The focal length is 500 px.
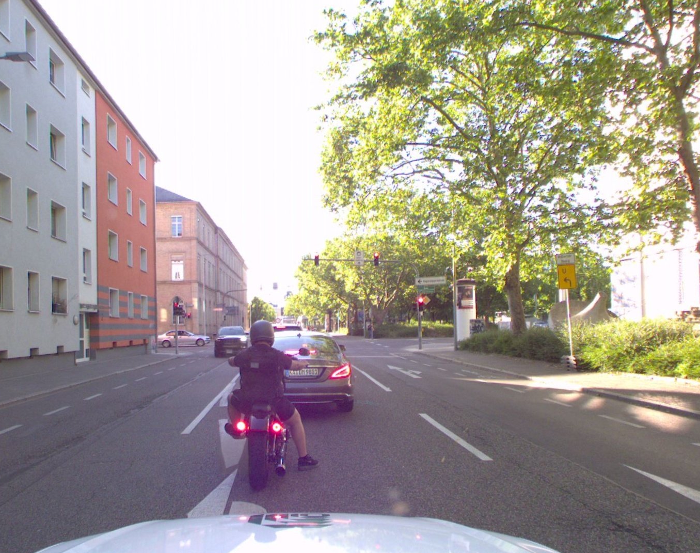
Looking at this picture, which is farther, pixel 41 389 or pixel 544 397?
pixel 41 389

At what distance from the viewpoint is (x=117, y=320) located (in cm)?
2320

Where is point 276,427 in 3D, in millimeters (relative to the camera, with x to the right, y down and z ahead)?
(-701, 1366, 4438)

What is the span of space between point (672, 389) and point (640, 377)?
2200mm

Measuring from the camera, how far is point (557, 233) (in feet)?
72.2

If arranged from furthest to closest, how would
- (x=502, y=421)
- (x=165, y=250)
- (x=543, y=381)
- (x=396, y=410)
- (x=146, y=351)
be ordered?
(x=165, y=250) → (x=146, y=351) → (x=543, y=381) → (x=396, y=410) → (x=502, y=421)

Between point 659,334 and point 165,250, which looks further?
point 165,250

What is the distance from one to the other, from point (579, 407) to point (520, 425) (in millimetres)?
2477

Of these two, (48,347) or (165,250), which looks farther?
(165,250)

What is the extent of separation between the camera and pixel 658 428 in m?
7.88

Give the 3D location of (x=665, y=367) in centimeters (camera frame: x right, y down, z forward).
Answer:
(725, 219, 1277)

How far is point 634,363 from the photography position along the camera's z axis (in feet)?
44.9

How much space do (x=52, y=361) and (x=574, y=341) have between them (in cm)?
1764

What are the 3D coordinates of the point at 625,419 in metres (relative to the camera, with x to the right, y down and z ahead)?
(4.33, 2.31, 8.59)

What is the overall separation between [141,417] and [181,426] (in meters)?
1.35

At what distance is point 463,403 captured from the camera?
9.84 meters

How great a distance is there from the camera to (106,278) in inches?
867

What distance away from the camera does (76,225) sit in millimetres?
19006

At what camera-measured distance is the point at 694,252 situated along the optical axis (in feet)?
41.6

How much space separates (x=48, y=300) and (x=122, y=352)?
8.37 metres

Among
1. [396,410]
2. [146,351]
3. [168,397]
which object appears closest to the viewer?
[396,410]

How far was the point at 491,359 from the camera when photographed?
67.6 ft

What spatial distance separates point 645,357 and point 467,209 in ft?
36.4
